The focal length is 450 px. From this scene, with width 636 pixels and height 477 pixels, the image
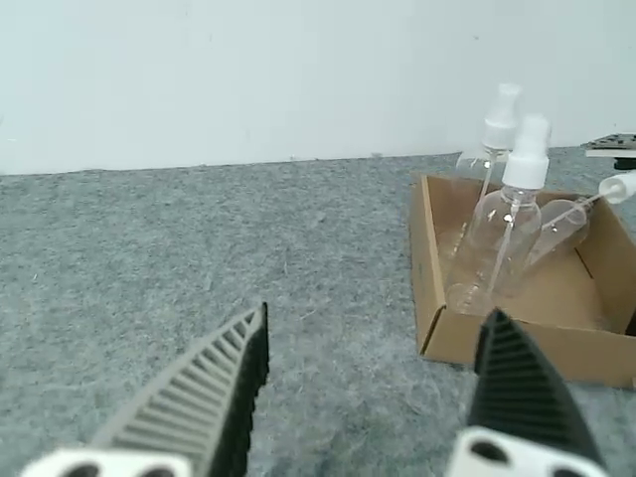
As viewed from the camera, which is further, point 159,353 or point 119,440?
point 159,353

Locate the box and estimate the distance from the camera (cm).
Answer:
(457, 338), 30.8 cm

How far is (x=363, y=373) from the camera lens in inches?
12.66

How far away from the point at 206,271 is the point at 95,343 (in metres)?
0.10

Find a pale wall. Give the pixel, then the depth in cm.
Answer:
(249, 69), 49.4 cm

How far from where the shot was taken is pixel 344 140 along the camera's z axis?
0.57 meters

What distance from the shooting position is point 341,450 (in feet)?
0.91

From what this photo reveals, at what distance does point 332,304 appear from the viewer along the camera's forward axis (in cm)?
37.1

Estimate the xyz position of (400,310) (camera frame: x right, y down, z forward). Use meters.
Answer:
(0.069, 0.057, 0.370)

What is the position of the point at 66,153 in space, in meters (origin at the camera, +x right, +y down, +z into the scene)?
(-0.292, -0.103, 0.525)

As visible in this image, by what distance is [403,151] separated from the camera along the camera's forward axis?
58.8 centimetres

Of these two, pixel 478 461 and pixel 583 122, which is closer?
pixel 478 461

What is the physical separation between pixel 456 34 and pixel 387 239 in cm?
25.1

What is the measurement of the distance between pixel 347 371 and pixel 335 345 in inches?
0.94

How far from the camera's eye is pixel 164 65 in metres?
0.48

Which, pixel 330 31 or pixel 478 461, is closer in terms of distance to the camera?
pixel 478 461

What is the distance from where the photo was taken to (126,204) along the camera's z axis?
0.46m

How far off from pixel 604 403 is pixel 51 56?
57.5 cm

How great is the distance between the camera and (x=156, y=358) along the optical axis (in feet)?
1.06
